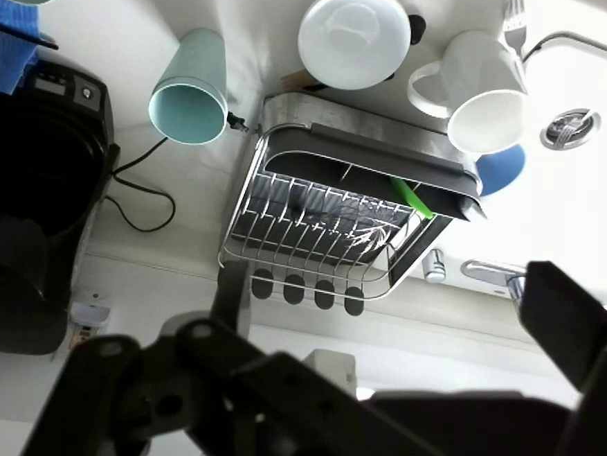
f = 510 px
Operator: 100 mm of clearance, enough for the light blue cup seen at <187, 102>?
Robot: Yep
Operator: Depth-wise, which is further back, the dish rack or the light blue cup seen at <187, 102>?
Robot: dish rack
